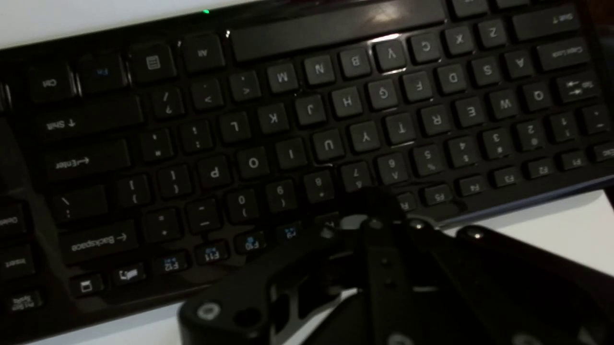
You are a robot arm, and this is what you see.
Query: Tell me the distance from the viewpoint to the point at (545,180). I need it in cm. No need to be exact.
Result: 18 cm.
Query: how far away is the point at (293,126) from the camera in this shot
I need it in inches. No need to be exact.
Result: 7 in.
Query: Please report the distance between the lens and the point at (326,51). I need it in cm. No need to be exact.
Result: 18 cm.
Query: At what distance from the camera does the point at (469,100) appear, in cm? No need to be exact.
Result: 18 cm.
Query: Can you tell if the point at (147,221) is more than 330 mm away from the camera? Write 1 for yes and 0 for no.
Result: 0
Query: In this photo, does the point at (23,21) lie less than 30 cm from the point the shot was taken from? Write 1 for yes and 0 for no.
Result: 1
